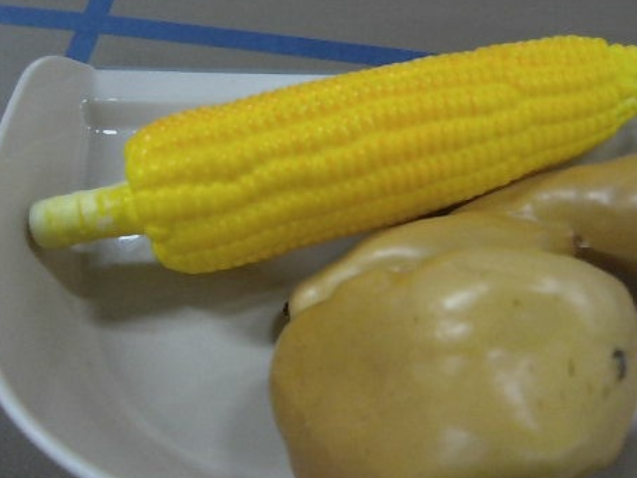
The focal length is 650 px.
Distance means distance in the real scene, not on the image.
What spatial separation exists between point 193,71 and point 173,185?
0.303ft

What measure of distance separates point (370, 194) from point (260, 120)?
0.04 metres

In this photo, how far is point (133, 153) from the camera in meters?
0.18

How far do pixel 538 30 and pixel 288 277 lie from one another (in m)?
0.15

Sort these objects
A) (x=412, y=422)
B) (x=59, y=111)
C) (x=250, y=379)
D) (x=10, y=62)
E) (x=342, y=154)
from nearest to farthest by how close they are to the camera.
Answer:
(x=412, y=422) → (x=342, y=154) → (x=250, y=379) → (x=59, y=111) → (x=10, y=62)

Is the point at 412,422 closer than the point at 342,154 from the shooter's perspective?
Yes

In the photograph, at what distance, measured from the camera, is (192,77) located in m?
0.25

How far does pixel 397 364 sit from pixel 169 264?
8.5 centimetres

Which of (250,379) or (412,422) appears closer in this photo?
(412,422)

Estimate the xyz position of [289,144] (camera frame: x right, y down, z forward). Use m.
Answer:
(-0.008, -0.026, 0.178)

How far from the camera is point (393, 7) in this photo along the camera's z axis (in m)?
0.27

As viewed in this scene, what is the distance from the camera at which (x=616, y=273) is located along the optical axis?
0.19 meters

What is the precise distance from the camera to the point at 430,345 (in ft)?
0.43

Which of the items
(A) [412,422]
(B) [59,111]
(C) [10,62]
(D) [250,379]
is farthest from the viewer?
(C) [10,62]

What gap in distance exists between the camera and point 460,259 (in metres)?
0.14

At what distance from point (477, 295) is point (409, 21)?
16.6cm

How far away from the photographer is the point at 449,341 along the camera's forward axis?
129 millimetres

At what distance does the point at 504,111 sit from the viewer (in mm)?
183

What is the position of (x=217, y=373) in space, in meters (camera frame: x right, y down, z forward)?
(-0.031, 0.041, 0.201)

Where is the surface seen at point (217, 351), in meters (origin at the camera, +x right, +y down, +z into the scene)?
(-0.031, 0.035, 0.204)

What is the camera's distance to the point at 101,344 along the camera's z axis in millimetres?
206

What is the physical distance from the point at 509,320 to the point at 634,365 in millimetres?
29

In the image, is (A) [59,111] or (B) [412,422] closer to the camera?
(B) [412,422]
